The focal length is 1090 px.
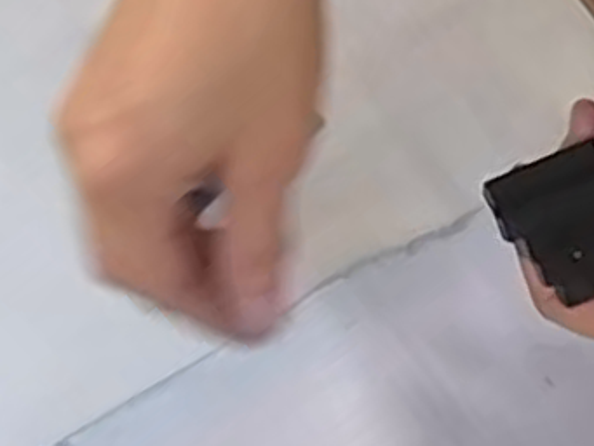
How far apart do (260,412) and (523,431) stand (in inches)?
3.75

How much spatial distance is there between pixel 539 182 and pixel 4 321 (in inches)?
8.08

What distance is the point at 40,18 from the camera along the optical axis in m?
0.454

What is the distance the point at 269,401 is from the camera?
1.297ft

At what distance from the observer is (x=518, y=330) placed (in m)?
0.402

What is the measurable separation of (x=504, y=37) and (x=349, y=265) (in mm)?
116

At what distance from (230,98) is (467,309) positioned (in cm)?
16.6

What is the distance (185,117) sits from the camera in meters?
0.272

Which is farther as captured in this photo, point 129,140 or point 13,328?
point 13,328

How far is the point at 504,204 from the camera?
315 mm

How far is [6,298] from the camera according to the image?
410 mm

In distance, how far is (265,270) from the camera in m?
0.306

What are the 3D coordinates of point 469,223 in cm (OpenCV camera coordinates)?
(6.6, 0.0, 41.4)

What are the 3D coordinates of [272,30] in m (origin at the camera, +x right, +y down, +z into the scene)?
(-0.006, -0.047, 0.272)

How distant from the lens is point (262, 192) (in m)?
0.288

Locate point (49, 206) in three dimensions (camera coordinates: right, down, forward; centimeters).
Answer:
(-9.2, -0.6, 42.0)

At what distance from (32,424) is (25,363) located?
2.2cm

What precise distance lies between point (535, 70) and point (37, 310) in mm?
214

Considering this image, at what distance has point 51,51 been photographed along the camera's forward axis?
448mm

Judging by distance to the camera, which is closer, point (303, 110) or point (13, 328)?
point (303, 110)

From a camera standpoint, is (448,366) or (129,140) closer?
(129,140)
